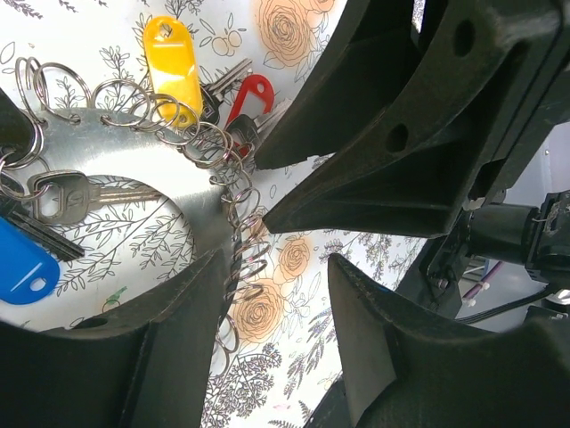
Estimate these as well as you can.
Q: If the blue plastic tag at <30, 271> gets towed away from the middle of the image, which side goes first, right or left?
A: left
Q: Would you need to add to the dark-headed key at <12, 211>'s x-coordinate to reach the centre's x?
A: yes
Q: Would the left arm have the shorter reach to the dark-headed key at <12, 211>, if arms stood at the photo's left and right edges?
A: yes
